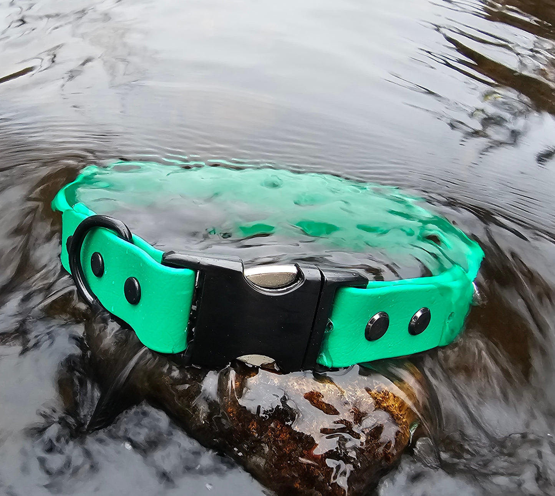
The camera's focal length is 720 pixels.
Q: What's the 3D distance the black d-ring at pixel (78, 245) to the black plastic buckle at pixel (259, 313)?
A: Roughly 0.072 m
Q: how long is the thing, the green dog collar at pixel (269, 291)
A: Roughly 0.147 m
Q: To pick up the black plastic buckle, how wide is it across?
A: Roughly 0.031 m
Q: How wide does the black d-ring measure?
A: Roughly 0.030 m
